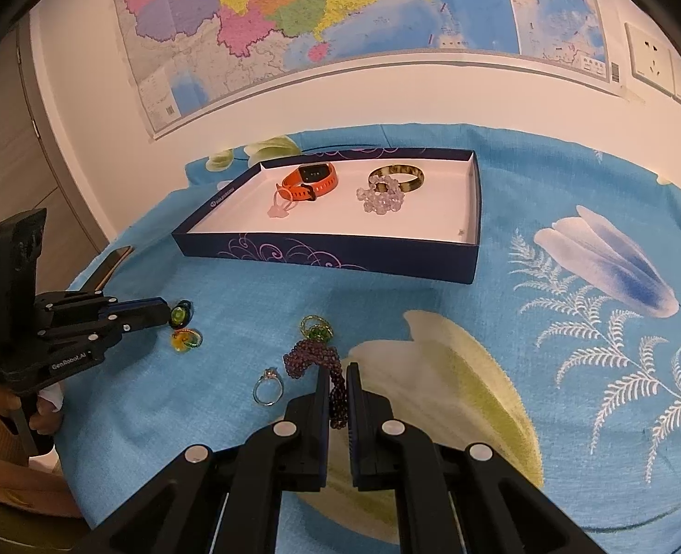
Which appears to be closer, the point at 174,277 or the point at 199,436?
the point at 199,436

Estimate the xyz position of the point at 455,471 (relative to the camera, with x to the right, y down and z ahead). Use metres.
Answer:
(0.030, 0.049, 0.057)

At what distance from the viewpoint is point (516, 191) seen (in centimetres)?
24.7

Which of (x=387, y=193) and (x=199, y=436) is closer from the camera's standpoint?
(x=199, y=436)

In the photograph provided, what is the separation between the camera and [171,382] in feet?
0.53

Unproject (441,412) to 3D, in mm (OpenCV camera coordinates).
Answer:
(48, 63, 116)

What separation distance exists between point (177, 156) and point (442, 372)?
0.72 m

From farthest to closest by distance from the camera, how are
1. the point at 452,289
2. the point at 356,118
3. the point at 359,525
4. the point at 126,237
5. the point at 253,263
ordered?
the point at 126,237 → the point at 356,118 → the point at 253,263 → the point at 452,289 → the point at 359,525

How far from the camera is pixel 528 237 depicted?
19.5 centimetres

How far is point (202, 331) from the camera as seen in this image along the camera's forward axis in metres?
0.19

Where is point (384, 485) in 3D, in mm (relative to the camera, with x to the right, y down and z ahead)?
(12, 53, 57)

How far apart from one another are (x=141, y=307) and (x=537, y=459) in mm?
260

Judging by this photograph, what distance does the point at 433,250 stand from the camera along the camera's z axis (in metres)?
0.17

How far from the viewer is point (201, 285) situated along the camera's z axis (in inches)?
9.30

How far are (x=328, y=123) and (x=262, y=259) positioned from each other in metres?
0.29

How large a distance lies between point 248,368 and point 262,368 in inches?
0.41

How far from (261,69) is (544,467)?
1.846 ft

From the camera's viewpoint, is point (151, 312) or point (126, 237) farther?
point (126, 237)

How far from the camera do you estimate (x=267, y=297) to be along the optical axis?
0.20 metres

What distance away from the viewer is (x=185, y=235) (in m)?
0.26

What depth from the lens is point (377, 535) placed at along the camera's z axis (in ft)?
0.26

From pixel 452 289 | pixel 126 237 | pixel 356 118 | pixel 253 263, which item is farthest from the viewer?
pixel 126 237

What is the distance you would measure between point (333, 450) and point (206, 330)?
0.432 feet
